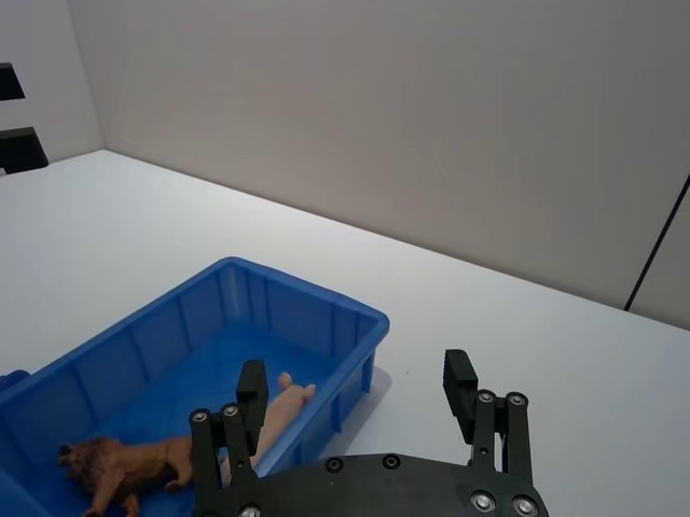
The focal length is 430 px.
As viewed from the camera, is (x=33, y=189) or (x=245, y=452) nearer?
(x=245, y=452)

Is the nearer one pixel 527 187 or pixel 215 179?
pixel 527 187

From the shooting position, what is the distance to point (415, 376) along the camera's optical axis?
0.385m

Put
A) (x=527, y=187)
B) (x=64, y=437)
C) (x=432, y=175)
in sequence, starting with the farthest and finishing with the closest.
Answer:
(x=432, y=175) → (x=527, y=187) → (x=64, y=437)

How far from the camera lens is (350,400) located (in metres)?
0.340

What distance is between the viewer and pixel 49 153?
804 millimetres

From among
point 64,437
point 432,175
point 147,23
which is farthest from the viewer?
point 147,23

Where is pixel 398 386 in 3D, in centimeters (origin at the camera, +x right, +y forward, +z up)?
(4.9, 37.6, -11.3)

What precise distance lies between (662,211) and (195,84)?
660 millimetres

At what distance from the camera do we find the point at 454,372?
0.512 feet

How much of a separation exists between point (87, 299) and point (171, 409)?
0.208 metres

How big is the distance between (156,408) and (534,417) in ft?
1.012

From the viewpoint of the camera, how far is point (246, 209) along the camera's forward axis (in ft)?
2.192

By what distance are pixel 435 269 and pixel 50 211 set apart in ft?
1.886

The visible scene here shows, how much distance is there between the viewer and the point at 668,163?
0.400 m

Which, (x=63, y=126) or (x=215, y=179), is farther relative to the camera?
(x=63, y=126)

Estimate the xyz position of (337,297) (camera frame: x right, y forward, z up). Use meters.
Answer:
(-0.004, 0.366, -0.033)

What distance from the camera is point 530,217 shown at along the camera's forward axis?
1.621 feet

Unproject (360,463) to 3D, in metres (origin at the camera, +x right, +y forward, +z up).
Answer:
(0.004, 0.104, -0.050)

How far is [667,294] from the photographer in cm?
44.9

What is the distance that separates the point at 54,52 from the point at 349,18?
0.588 metres

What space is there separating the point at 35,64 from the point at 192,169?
320 millimetres

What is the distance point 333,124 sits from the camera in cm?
58.1
